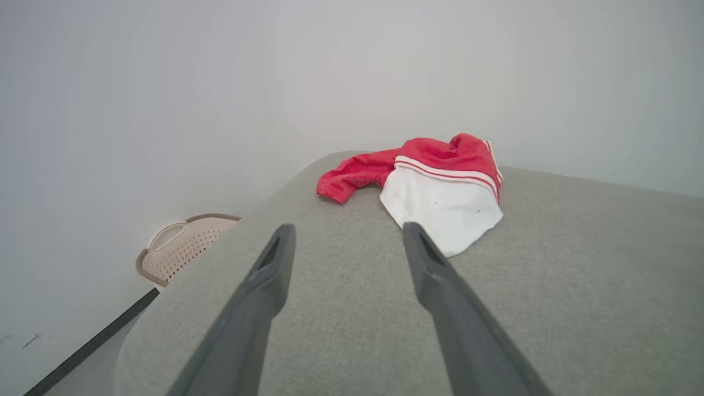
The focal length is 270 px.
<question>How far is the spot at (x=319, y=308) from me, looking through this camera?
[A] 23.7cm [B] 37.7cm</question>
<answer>A</answer>
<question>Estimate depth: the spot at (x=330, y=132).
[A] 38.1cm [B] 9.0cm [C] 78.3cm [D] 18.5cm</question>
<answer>C</answer>
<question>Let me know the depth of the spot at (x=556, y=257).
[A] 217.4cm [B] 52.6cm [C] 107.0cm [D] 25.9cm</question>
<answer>D</answer>
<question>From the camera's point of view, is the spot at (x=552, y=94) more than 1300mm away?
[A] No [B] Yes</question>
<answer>A</answer>
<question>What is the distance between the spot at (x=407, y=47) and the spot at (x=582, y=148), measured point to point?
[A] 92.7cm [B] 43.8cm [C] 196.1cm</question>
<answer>B</answer>
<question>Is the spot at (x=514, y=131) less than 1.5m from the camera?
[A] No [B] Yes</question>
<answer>B</answer>
